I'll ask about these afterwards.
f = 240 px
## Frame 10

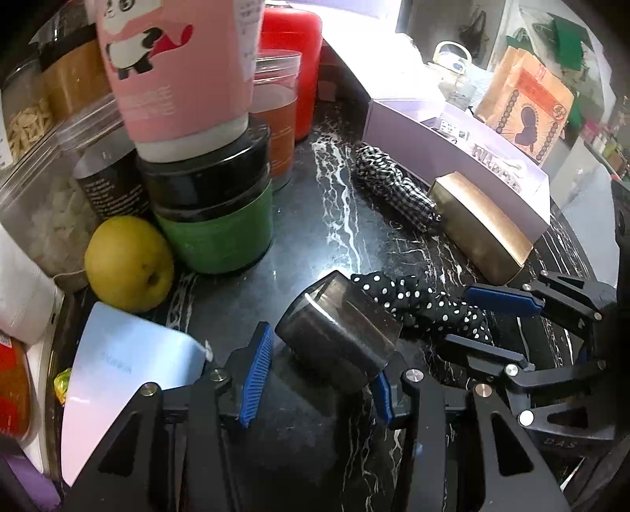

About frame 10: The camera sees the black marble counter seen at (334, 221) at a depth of 0.181 m.
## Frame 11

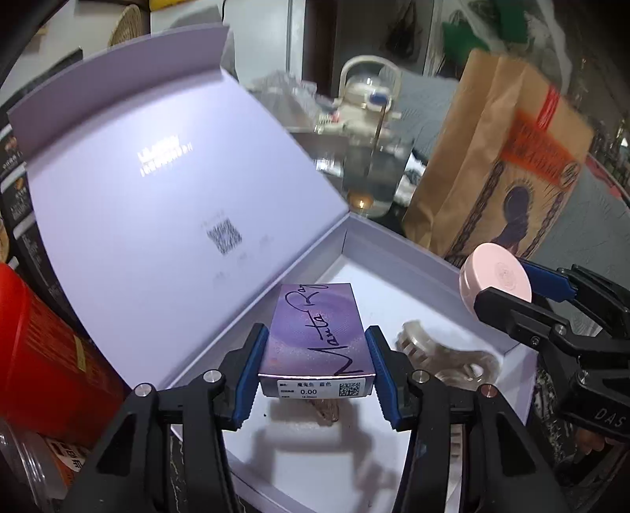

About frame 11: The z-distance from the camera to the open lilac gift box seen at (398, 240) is 0.205 m.
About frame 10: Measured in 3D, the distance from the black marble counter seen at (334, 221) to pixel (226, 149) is 0.106 m.
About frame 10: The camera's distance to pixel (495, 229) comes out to 0.148 m.
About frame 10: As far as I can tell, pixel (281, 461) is 0.091 m from the camera.
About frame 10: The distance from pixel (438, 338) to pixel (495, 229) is 0.098 m.
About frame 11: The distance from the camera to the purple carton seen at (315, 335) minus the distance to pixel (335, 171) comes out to -0.130 m.
